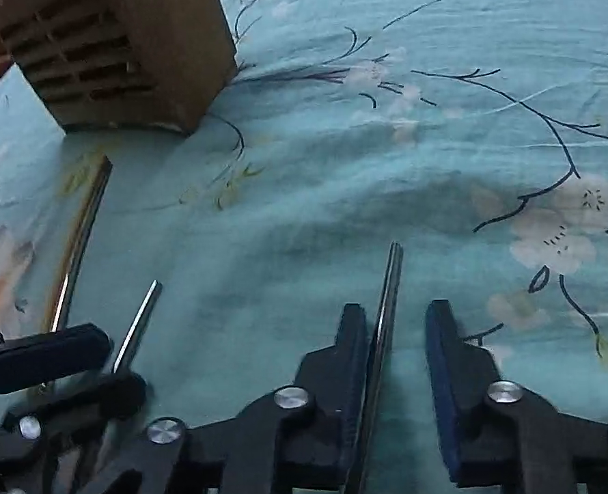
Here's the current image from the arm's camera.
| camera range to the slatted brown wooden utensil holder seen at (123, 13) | 6.2 inches |
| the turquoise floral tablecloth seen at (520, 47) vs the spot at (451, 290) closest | the spot at (451, 290) |
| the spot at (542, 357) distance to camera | 4.1 inches |
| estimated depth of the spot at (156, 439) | 2.9 inches |
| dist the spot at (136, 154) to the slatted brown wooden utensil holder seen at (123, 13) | 3.2 inches |
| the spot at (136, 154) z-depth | 8.6 inches |
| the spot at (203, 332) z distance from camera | 5.7 inches |
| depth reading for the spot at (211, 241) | 6.6 inches |
